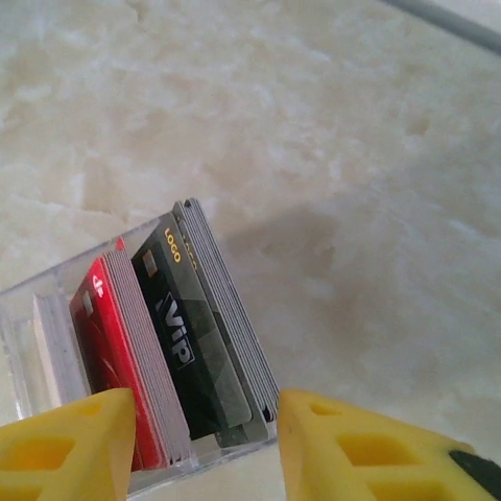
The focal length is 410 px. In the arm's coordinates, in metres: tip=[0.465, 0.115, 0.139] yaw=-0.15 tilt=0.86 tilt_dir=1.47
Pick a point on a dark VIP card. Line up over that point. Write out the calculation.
Dark VIP card: pixel (215, 406)
Where the gripper would land: (216, 418)
Gap right in the picture ≈ 0.000 m
Gap up in the picture ≈ 0.005 m
Picture right, in the arm's axes = (cos(yaw), sin(yaw)) = (cos(-0.15), sin(-0.15)) = (0.989, -0.149)
Picture up, in the arm's axes = (-sin(yaw), cos(yaw)) = (0.149, 0.989)
Move = gap right × picture right + gap up × picture up = 0.000 × (0.989, -0.149) + 0.005 × (0.149, 0.989) = (0.001, 0.005) m
Goal = tip + move = (0.465, 0.115) + (0.001, 0.005) = (0.466, 0.120) m
Distance to move = √(0.001² + 0.005²) = 0.005 m
Already lined up (within 0.02 m)? 0.005 < 0.02, so yes
